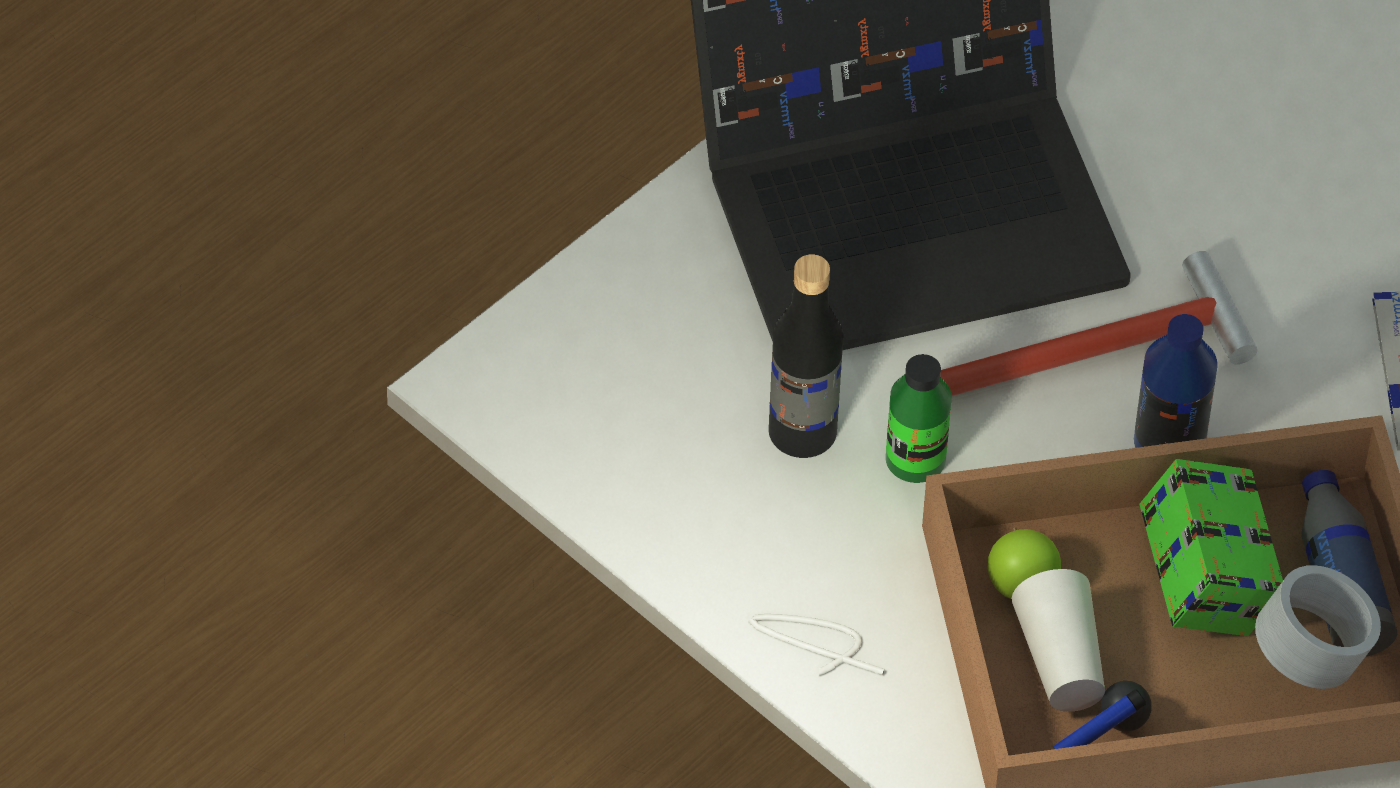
the hammer at column 1118, row 335 camera range:
5.15 meters
straight-line distance point column 997, row 212 to the cup at column 1062, row 636:
0.50 meters
point column 1335, row 758 range from camera:
4.90 meters
the cup at column 1062, row 636 camera range:
4.91 meters
